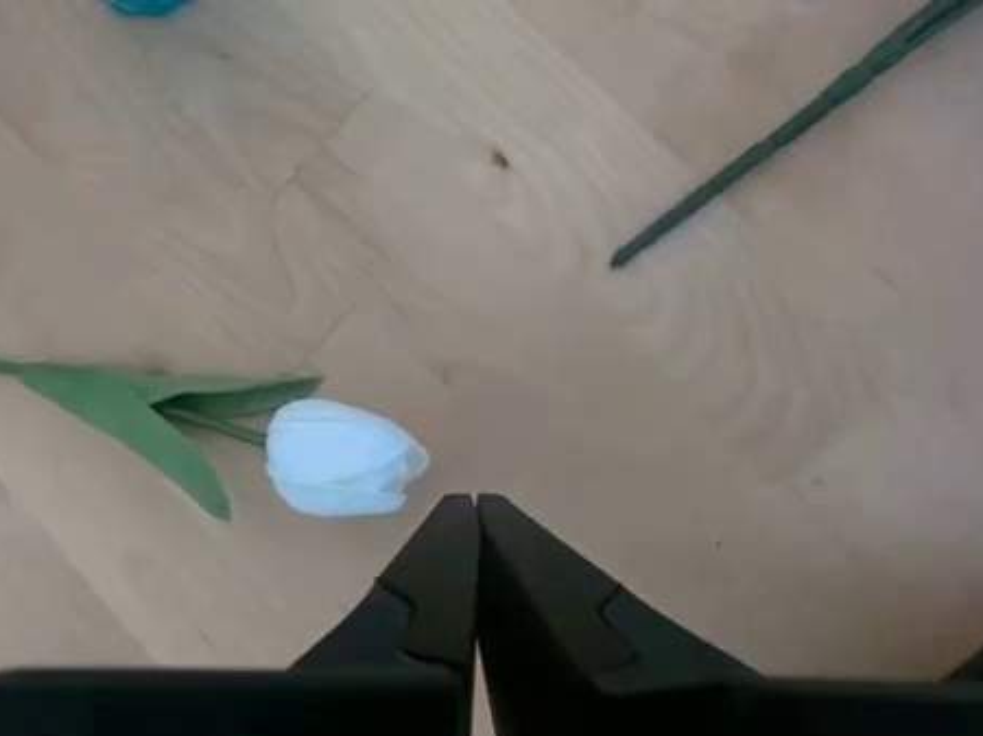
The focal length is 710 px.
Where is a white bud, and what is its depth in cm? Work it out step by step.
Position in the image: (346, 464)
Endpoints: (265, 440), (409, 484)
Span in pixels = sqrt((409 - 265)^2 + (484 - 440)^2) = 151 px
True span: about 4.4 cm
Depth = focal length * true span / span in pixels = 710 * 4.4 / 151 = 20.7 cm
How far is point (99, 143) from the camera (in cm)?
24.0
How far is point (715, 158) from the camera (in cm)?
20.0
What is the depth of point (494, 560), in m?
0.084
